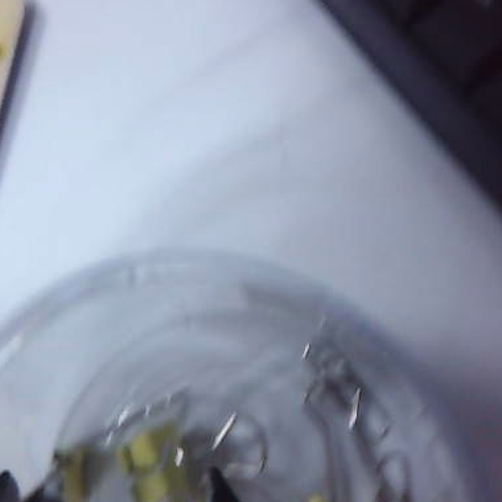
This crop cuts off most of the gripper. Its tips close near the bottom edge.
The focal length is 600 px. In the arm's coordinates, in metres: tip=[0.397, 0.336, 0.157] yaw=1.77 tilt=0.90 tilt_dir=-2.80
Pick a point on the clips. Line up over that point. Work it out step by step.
Clips: pixel (161, 490)
Going straight down, the gripper lands at: (178, 470)
Error right in the picture ≈ -0.004 m
Error up in the picture ≈ -0.005 m
Picture right, in the arm's axes = (cos(yaw), sin(yaw)) = (cos(1.77), sin(1.77)) = (-0.198, 0.980)
Picture up, in the arm's axes = (-sin(yaw), cos(yaw)) = (-0.980, -0.198)
Move = error right · picture right + error up · picture up = -0.004 · (-0.198, 0.980) + (-0.005) · (-0.980, -0.198) = (0.006, -0.003) m
Goal = tip + move = (0.397, 0.336) + (0.006, -0.003) = (0.403, 0.333) m
Length of the move = √(0.006² + (-0.003)²) = 0.007 m
Lined up before the move (within 0.02 m)? 0.007 < 0.02, so yes
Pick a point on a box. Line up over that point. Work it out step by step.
Box: pixel (7, 352)
Going straight down, the gripper lands at: (178, 470)
Error right in the picture ≈ -0.054 m
Error up in the picture ≈ 0.031 m
Picture right, in the arm's axes = (cos(yaw), sin(yaw)) = (cos(1.77), sin(1.77)) = (-0.198, 0.980)
Picture up, in the arm's axes = (-sin(yaw), cos(yaw)) = (-0.980, -0.198)
Move = error right · picture right + error up · picture up = -0.054 · (-0.198, 0.980) + 0.031 · (-0.980, -0.198) = (-0.020, -0.059) m
Goal = tip + move = (0.397, 0.336) + (-0.020, -0.059) = (0.377, 0.277) m
Length of the move = √((-0.020)² + (-0.059)²) = 0.062 m
Lined up before the move (within 0.02 m)? 0.062 ≥ 0.02, so no
